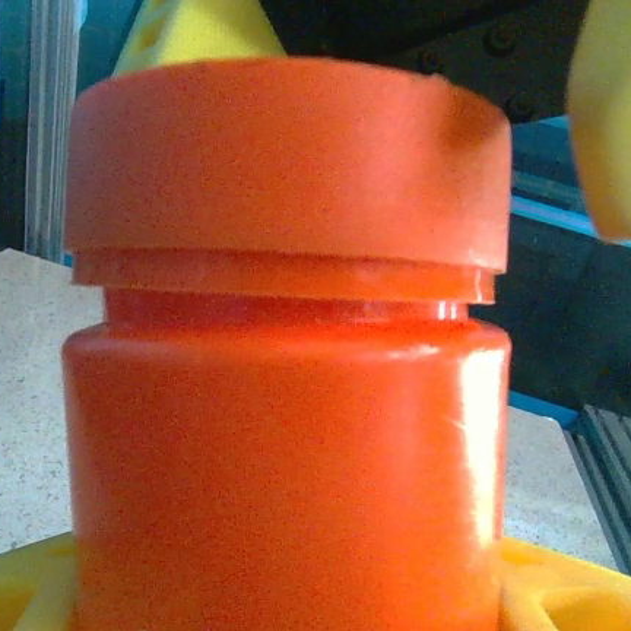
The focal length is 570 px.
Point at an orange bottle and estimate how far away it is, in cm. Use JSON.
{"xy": [284, 482], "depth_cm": 4.7}
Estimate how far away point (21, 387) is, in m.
0.48
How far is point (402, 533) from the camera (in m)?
0.05
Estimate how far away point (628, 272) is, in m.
0.63
